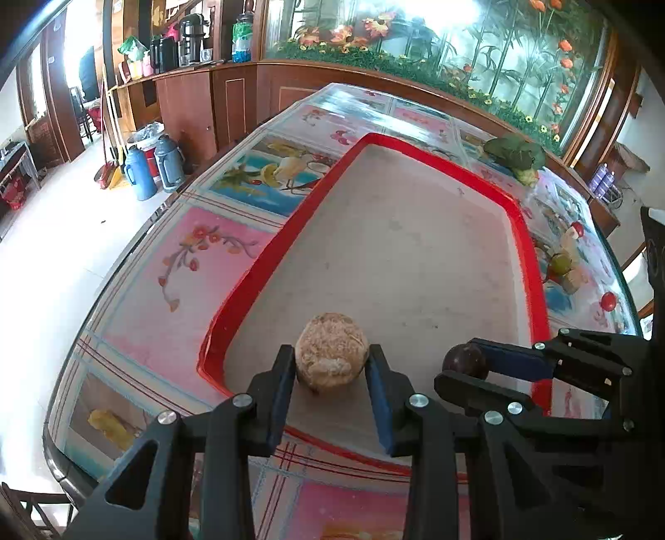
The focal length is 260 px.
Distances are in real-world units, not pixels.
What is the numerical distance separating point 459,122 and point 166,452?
2.154 feet

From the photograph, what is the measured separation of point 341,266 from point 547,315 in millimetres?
166

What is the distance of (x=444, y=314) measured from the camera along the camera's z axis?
0.164 m

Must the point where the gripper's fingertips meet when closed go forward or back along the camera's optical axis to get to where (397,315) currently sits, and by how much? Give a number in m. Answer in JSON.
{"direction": "forward", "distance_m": 0.027}

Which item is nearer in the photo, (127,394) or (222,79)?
(127,394)

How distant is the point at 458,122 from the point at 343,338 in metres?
0.578

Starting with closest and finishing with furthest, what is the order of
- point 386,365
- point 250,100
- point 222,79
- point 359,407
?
point 386,365 < point 359,407 < point 222,79 < point 250,100

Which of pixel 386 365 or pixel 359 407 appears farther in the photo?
pixel 359 407

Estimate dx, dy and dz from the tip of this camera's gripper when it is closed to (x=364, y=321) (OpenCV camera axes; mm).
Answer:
(22, -13, 21)

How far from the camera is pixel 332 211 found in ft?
0.650

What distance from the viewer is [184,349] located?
0.414 ft

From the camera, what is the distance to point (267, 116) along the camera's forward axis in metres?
1.161

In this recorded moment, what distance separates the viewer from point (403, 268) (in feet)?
0.593

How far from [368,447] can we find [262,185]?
0.214 meters

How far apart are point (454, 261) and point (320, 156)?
18.0 cm

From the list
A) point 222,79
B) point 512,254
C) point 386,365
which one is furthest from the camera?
point 222,79

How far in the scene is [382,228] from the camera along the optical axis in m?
0.200

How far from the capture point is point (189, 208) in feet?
0.586

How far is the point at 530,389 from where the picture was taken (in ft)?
0.412

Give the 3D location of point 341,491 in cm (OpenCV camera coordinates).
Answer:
(0.6, 10.4, 9.9)

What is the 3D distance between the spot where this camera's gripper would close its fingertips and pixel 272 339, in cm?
3.2

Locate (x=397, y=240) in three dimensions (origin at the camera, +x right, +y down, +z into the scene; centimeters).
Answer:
(5.4, -3.6, 19.6)

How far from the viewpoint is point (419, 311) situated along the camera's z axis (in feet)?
0.532

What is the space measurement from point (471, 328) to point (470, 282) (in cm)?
4.3

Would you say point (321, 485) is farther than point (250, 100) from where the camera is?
No

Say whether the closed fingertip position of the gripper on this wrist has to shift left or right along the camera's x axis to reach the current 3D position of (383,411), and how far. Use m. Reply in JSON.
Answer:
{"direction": "right", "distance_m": 0.019}

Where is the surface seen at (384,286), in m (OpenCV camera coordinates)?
(0.037, 0.001, 0.169)
